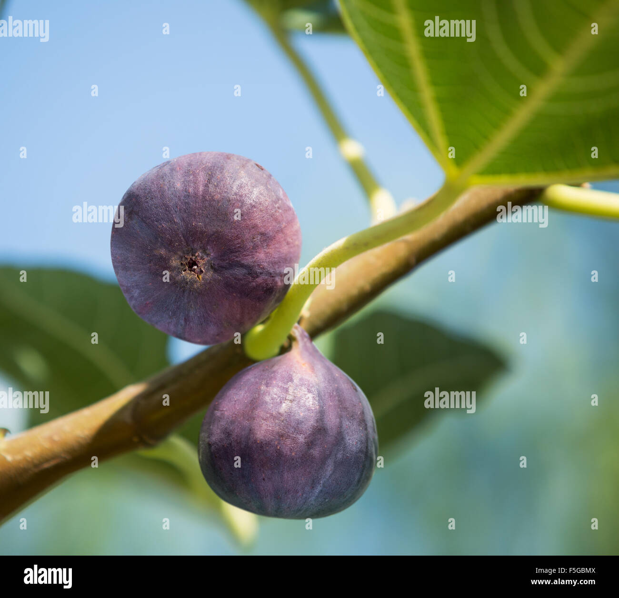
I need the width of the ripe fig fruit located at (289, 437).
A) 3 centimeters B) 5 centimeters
B) 5 centimeters
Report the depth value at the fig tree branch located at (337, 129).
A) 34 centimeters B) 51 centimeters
A) 34 centimeters
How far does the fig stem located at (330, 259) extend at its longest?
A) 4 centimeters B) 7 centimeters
B) 7 centimeters
